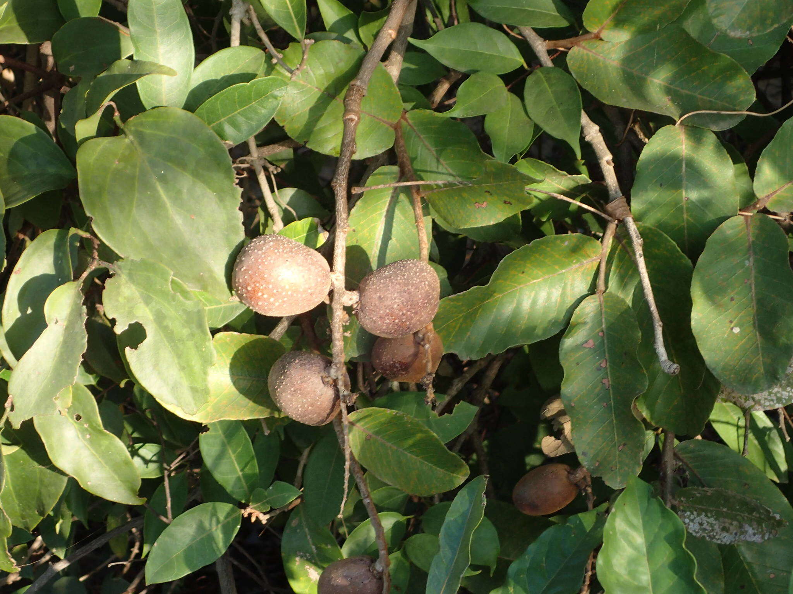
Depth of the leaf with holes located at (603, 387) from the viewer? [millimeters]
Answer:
389 mm
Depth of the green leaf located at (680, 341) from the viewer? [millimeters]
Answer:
398 mm
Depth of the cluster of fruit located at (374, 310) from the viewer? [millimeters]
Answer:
349 mm
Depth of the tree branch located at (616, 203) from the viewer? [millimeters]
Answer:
404 mm
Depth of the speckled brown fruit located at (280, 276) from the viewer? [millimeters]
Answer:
339 mm
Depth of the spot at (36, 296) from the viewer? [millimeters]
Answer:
369 mm
